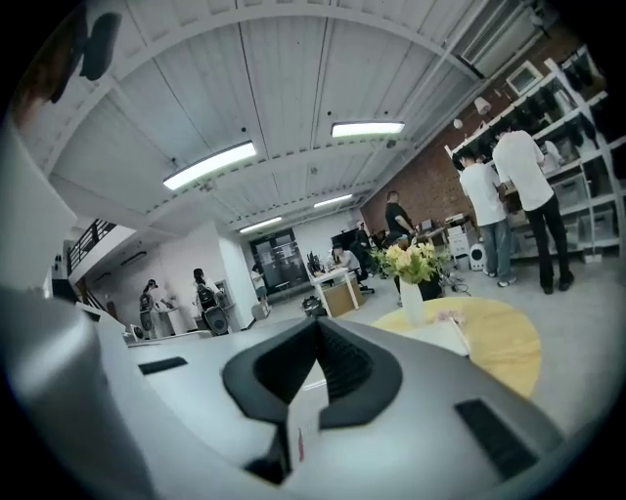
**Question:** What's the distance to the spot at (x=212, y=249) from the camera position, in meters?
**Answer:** 3.16 m

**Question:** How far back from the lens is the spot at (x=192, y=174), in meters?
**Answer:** 1.32 m

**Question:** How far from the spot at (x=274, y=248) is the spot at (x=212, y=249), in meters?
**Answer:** 2.01 m

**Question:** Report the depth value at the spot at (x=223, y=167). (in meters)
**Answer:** 1.94 m

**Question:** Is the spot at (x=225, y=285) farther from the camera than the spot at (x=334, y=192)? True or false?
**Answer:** false

